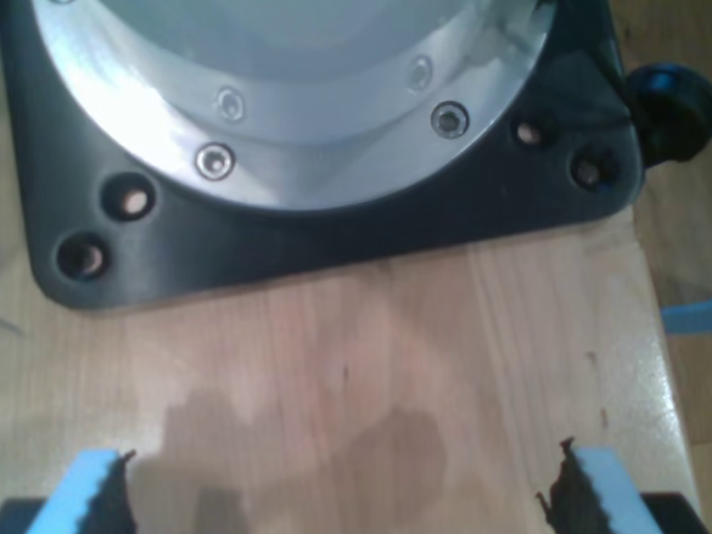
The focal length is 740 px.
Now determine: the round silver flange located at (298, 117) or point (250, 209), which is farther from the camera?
point (250, 209)

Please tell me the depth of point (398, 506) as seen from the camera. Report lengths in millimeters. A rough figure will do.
175

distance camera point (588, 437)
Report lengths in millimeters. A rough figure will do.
178

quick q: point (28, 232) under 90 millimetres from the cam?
No.

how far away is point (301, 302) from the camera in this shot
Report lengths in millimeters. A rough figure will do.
180

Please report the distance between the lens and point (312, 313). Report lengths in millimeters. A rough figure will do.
179

